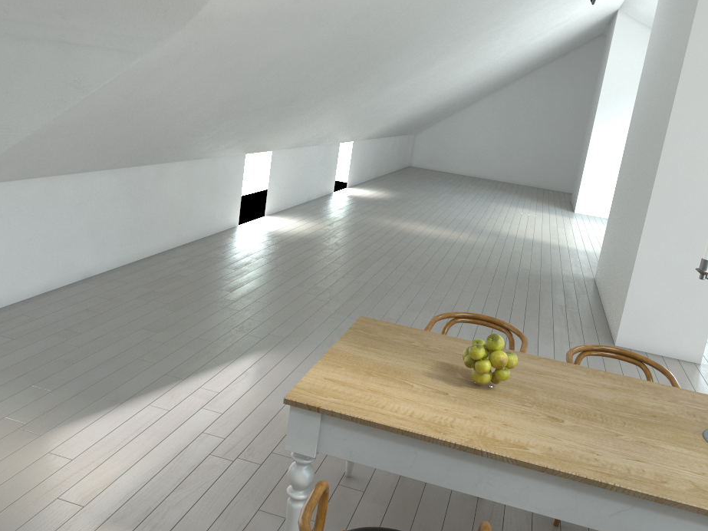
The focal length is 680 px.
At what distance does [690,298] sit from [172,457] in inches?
177

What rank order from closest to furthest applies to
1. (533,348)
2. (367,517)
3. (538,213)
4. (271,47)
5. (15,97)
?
(367,517) → (15,97) → (271,47) → (533,348) → (538,213)

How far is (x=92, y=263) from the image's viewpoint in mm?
5771

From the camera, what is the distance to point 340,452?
2.35 metres

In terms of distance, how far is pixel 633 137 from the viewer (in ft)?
24.4

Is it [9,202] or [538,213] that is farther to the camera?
[538,213]

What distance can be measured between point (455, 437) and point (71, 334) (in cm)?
322

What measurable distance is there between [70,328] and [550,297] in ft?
15.9

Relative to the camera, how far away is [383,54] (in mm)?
6647

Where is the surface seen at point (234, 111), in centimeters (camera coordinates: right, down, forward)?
(-104, -134, 590)

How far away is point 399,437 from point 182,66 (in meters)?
2.82

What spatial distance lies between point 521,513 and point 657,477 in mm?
1250

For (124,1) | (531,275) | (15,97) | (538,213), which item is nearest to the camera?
(124,1)

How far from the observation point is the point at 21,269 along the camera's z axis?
496 centimetres

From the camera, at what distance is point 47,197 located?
5.06m

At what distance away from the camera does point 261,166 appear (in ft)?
75.5

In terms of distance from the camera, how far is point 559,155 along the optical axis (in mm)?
18143

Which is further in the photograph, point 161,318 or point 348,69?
point 348,69

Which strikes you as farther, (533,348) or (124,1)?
(533,348)

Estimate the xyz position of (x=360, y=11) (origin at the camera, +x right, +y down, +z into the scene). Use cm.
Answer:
(5, -182, 484)

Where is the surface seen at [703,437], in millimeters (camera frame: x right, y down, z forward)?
(1274, 625, 2503)

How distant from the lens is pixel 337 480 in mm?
3333

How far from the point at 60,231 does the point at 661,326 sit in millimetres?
5029
